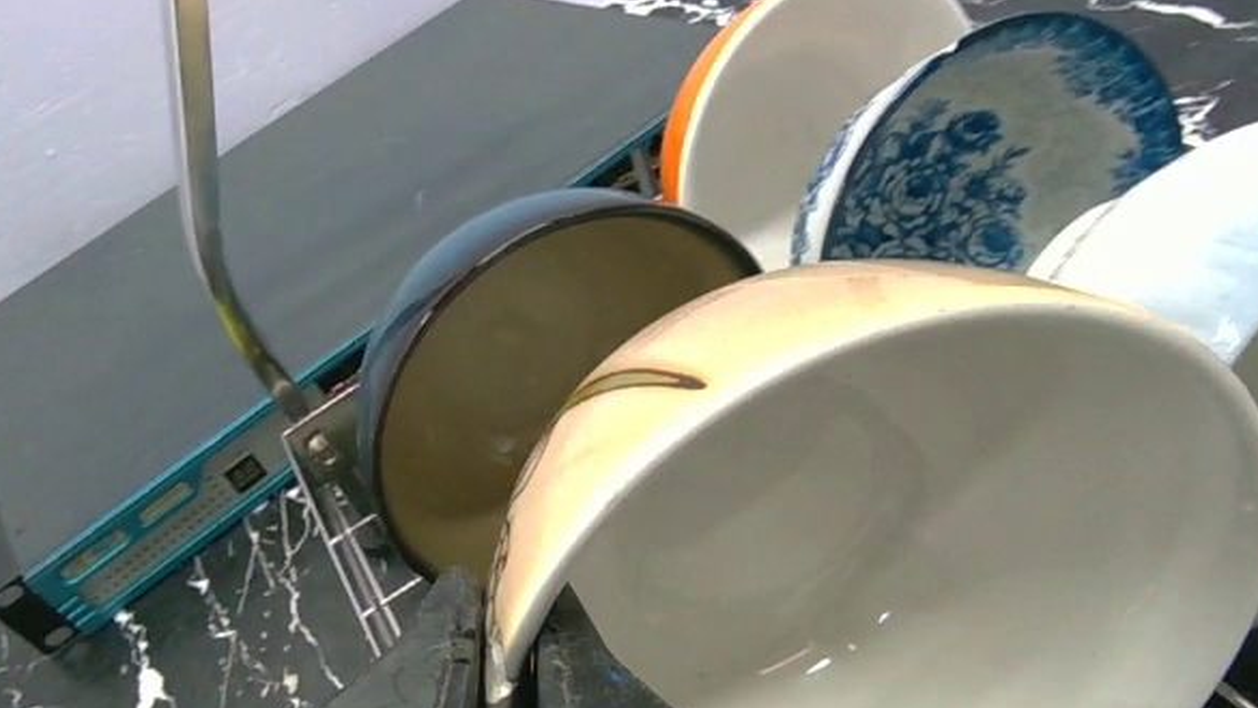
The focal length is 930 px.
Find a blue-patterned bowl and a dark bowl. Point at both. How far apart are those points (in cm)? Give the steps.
Blue-patterned bowl: at (1026, 121), depth ≈ 25.0 cm
Dark bowl: at (570, 265), depth ≈ 22.8 cm
Gap across the image ≈ 13.3 cm
Depth gap = 25.0 - 22.8 = 2.2 cm
Total distance = √(gap across the image² + depth gap²) = √(13.3² + 2.2²) = 13.5 cm
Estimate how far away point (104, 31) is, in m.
0.582
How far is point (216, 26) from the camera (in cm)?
61.1
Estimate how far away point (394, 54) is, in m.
0.641
